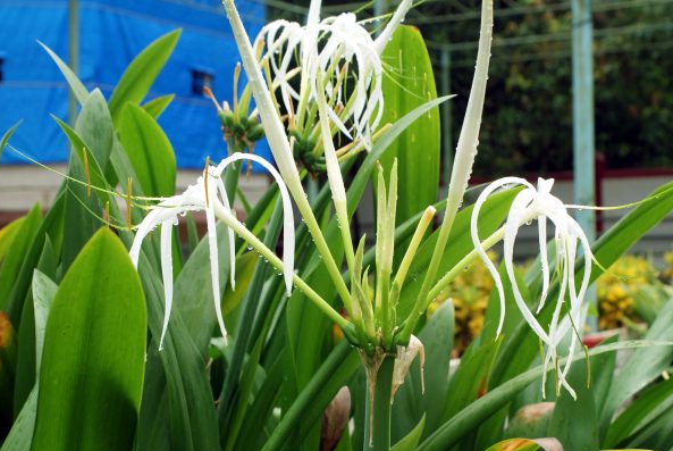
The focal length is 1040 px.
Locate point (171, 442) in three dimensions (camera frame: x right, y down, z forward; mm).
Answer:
(-144, 189, 917)

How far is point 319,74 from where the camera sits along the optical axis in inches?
33.5

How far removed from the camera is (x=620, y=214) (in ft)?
43.7

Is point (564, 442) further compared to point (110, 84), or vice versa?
point (110, 84)

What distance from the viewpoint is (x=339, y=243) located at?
1.00m

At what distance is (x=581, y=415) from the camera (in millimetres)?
983

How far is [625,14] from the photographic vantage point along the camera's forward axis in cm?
1501

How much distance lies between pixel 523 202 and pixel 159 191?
0.66 metres

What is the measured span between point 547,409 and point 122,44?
9.22 metres

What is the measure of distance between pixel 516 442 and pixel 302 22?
11328 millimetres

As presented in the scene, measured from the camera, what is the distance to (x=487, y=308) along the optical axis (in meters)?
1.22

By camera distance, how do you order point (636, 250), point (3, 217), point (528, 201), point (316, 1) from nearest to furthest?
point (528, 201) → point (316, 1) → point (3, 217) → point (636, 250)

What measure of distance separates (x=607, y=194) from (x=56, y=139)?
24.0ft

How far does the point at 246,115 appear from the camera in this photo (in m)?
1.05

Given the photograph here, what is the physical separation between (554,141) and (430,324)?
15141 millimetres

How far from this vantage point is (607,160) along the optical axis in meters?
16.4

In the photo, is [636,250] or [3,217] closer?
[3,217]

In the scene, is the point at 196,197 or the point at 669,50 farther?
the point at 669,50

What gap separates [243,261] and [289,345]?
1.07ft

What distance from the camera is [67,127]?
88cm

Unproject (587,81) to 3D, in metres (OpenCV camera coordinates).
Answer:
(1.34, -0.77, 5.54)

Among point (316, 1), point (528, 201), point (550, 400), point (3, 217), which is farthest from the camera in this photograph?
point (3, 217)

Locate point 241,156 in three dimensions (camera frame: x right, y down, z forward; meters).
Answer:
(-0.07, -0.05, 0.73)
